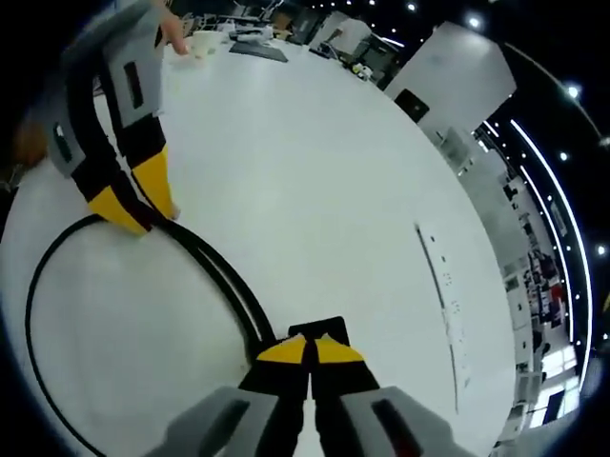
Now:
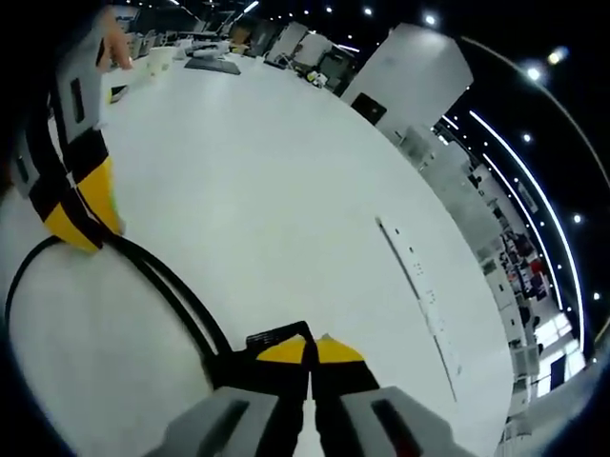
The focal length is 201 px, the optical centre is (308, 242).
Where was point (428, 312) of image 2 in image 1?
[449, 321]
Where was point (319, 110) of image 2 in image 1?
[365, 105]
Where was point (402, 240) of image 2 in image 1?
[436, 248]
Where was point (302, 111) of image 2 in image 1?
[349, 105]
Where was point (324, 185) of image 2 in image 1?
[370, 185]
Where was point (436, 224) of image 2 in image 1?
[468, 234]
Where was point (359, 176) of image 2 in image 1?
[402, 178]
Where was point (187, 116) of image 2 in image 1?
[236, 103]
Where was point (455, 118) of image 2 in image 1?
[495, 125]
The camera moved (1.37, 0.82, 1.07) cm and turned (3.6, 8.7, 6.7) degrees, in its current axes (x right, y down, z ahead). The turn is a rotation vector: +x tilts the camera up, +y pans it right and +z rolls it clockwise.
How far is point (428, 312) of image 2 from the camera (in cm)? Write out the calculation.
Same point in image 1: (449, 321)
Lens distortion: too large to triangulate
Depth by eye ~ 22.1 cm
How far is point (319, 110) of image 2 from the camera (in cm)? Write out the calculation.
Same point in image 1: (365, 105)
Lens distortion: too large to triangulate
Depth by eye ~ 53.8 cm
